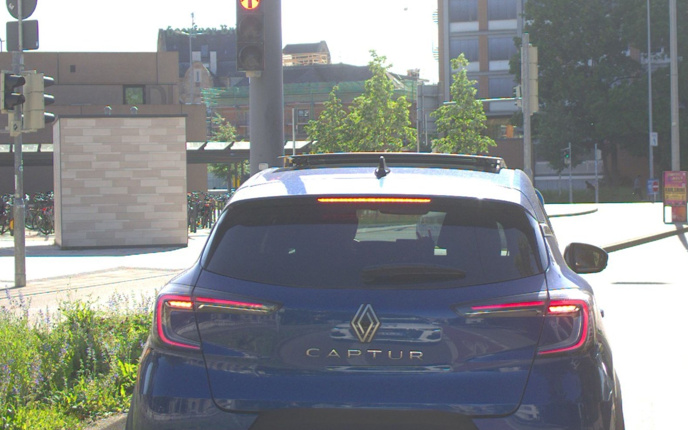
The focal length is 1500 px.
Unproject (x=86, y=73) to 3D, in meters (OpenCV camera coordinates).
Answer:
(-11.91, -6.52, 69.47)

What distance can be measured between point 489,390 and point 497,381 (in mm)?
40

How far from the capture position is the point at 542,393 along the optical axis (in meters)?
5.00

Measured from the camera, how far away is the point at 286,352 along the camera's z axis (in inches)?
196

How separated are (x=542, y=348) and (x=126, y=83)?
66.1 m

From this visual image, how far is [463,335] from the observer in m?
4.94

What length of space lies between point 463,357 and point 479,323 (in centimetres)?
13

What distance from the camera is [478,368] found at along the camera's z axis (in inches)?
195

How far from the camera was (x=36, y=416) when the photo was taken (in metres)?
8.04

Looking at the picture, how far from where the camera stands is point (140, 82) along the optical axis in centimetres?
7030

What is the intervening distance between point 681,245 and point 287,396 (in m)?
25.1

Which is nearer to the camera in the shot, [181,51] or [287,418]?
[287,418]

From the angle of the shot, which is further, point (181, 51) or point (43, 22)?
point (181, 51)

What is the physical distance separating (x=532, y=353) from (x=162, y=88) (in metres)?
66.2

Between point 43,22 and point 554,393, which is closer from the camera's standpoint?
point 554,393

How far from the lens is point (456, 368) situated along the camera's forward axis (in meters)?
4.96

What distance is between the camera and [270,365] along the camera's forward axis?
4.97 m

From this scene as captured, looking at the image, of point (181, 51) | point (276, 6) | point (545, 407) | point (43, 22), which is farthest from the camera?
point (181, 51)

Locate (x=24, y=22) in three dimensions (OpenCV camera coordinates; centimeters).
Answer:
(-483, -289, 2266)

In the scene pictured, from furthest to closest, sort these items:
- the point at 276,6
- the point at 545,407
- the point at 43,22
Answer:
the point at 43,22, the point at 276,6, the point at 545,407

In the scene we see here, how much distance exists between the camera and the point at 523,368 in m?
4.96

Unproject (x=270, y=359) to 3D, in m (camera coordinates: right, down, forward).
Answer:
(-0.24, 0.47, 4.98)

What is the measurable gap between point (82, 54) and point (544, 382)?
66.2 m
